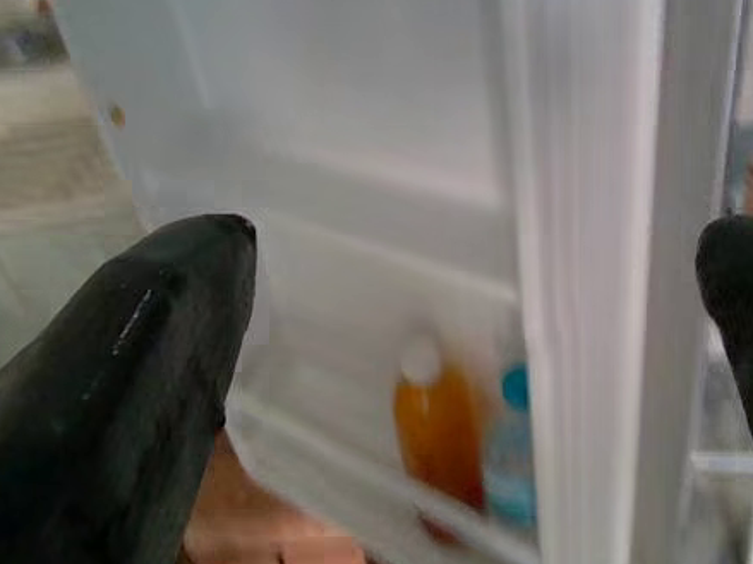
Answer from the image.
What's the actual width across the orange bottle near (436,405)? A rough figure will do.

6 centimetres

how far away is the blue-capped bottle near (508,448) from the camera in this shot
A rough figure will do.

42 centimetres

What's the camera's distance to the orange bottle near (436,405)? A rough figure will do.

48 centimetres

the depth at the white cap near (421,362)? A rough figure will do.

47 centimetres

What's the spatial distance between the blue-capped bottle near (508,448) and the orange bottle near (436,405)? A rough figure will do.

7 centimetres

